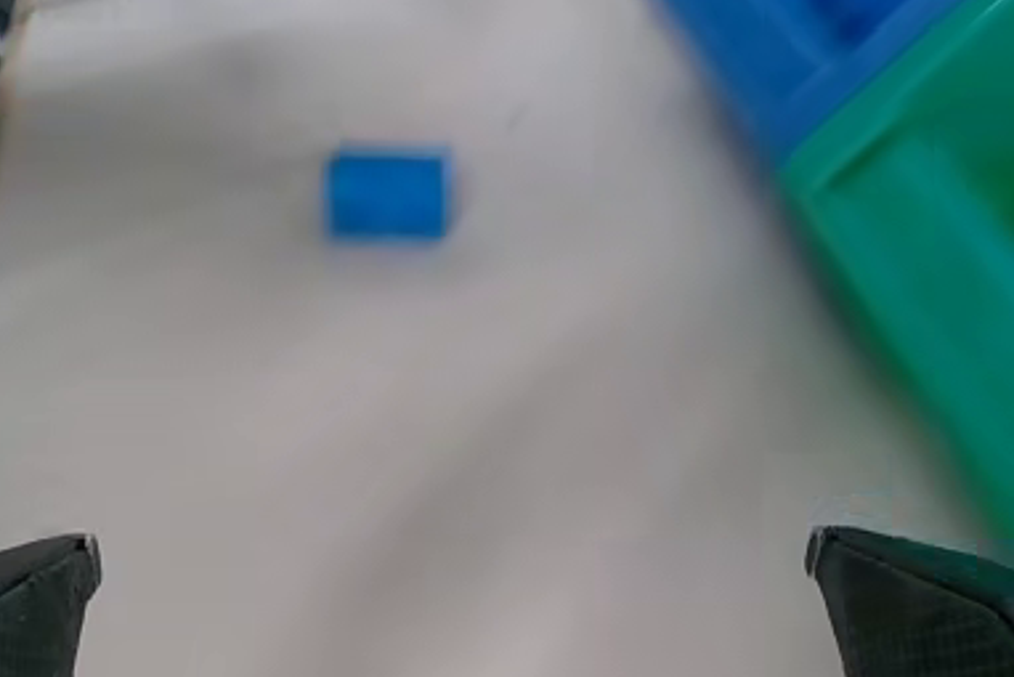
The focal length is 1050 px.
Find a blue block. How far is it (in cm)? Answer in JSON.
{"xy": [386, 192], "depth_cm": 25.8}
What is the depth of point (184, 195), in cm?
28.3
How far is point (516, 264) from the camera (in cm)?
26.3
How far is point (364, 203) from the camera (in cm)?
25.8
